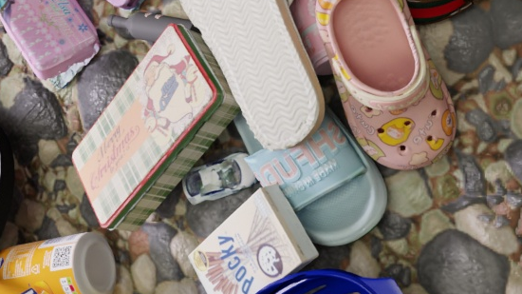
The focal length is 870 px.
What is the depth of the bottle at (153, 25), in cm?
94.2
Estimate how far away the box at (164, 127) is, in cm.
89.7
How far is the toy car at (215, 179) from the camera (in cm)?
90.2
